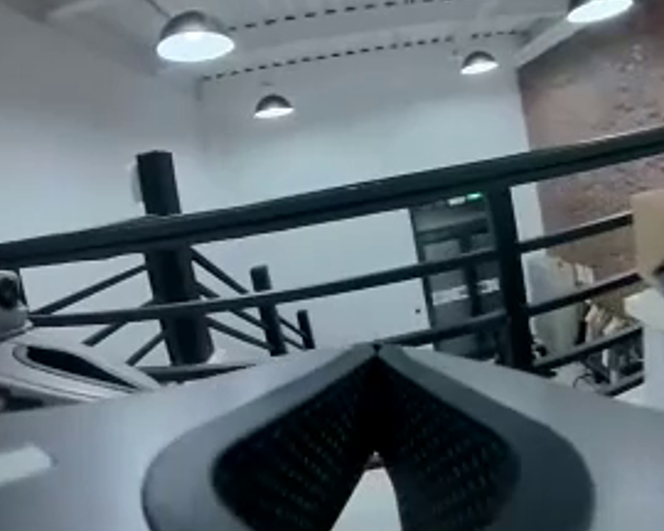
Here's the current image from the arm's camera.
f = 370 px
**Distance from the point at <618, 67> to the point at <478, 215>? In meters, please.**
Between the point at <478, 215> and the point at <618, 67>, the distance is 3.409 meters.

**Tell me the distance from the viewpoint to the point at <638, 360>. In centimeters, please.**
The distance between the lens and the point at <638, 360> is 402.7 centimeters.

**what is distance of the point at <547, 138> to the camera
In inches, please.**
The distance between the lens and the point at <547, 138> is 204.8 inches.

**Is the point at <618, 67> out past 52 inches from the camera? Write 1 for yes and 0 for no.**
1

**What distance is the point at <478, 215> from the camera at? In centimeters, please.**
The estimated depth of the point at <478, 215> from the camera is 613.8 centimeters.

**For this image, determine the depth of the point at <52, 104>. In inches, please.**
The estimated depth of the point at <52, 104> from the camera is 100.9 inches.

